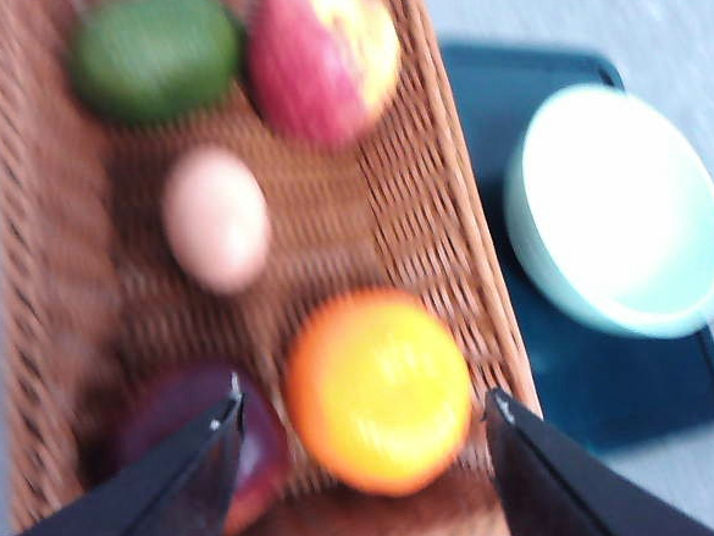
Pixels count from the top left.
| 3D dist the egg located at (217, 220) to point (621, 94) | 33 cm. |
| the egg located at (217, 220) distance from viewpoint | 24 cm. |
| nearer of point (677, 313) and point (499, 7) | Point (677, 313). |
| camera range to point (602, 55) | 43 cm. |
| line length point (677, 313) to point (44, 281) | 30 cm. |
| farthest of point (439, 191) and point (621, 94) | Point (621, 94). |
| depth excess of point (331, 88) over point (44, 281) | 5 cm. |
